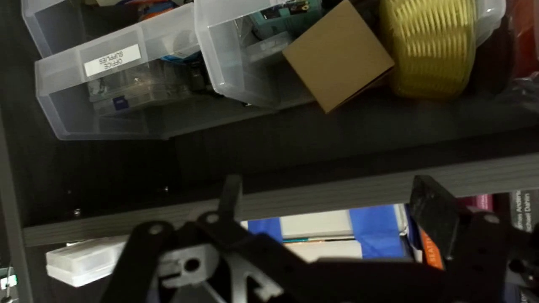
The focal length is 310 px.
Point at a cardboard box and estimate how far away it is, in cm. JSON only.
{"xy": [339, 59], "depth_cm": 38.1}
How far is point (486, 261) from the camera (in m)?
0.086
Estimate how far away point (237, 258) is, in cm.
9.1
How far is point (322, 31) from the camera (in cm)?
38.1
